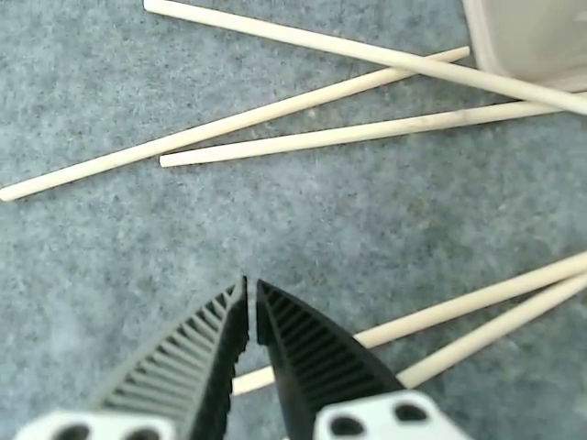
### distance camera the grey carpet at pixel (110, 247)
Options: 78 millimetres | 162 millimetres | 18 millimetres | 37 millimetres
162 millimetres

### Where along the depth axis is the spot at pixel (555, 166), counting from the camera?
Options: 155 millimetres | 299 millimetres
155 millimetres

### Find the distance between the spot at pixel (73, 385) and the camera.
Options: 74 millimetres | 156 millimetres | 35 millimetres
156 millimetres

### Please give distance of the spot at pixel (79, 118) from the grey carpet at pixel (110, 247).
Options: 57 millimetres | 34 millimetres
57 millimetres

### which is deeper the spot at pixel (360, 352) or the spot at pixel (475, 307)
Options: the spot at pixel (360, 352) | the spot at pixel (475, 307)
the spot at pixel (475, 307)

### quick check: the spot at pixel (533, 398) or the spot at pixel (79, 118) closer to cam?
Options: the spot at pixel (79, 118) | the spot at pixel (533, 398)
the spot at pixel (533, 398)

